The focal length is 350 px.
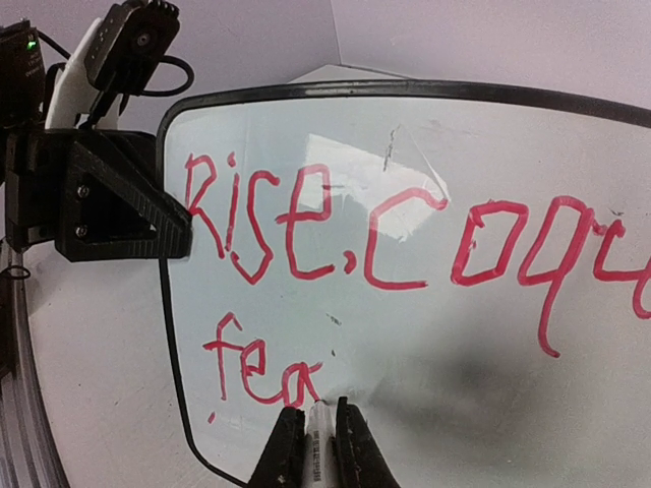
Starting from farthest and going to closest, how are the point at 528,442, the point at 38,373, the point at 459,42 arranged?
the point at 459,42 > the point at 38,373 > the point at 528,442

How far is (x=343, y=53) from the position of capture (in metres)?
0.71

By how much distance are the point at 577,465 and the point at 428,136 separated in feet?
0.44

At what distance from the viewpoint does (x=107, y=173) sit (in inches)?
5.48

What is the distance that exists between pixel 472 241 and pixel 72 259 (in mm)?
181

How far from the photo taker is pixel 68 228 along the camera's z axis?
5.79 inches

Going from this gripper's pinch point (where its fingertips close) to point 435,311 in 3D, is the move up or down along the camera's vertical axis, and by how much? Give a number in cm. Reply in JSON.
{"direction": "up", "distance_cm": 3.0}

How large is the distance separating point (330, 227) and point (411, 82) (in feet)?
0.18

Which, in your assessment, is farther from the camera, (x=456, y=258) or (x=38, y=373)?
(x=38, y=373)

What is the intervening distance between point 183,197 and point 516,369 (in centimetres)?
14.5

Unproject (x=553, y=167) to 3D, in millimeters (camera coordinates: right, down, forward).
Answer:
(68, -22, 83)

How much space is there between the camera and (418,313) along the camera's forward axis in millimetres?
109

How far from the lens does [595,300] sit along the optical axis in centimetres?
8.3

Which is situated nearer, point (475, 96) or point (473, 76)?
point (475, 96)

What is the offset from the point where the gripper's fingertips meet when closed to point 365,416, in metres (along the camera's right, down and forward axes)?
(0.017, 0.016, 0.031)

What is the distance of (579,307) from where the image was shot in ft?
0.28

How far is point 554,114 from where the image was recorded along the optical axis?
79mm

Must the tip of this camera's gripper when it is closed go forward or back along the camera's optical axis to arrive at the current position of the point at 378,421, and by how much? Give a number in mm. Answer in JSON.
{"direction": "forward", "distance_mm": 29}

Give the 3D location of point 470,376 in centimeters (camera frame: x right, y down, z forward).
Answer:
(5.1, 4.4, 10.5)

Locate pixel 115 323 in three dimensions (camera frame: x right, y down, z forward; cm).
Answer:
(-20.1, 7.9, 30.5)

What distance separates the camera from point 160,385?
0.25 meters

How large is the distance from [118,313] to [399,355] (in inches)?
12.01

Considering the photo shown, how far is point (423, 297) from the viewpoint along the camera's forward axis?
0.11 m

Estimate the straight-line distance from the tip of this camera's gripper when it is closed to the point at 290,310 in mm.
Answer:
47

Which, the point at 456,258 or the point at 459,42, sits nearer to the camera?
the point at 456,258

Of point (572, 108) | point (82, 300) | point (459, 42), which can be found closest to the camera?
point (572, 108)

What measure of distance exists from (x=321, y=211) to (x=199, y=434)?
15.3cm
